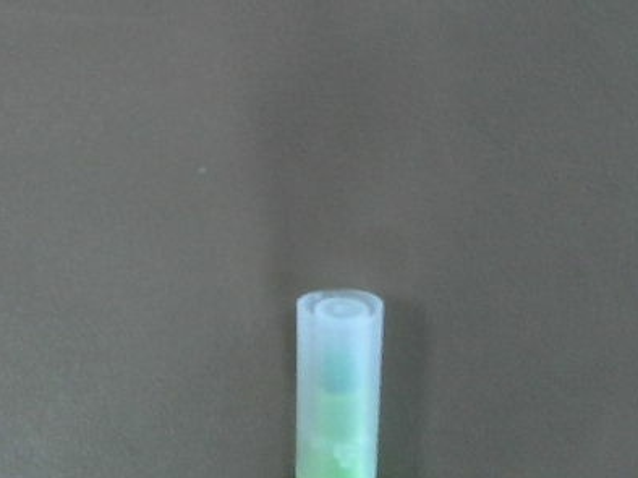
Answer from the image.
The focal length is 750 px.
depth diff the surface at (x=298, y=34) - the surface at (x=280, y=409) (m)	-0.02
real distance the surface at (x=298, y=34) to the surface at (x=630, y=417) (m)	0.10
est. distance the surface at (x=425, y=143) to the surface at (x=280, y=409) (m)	0.06
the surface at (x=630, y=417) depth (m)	0.16
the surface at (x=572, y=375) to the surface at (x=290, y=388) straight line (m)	0.06
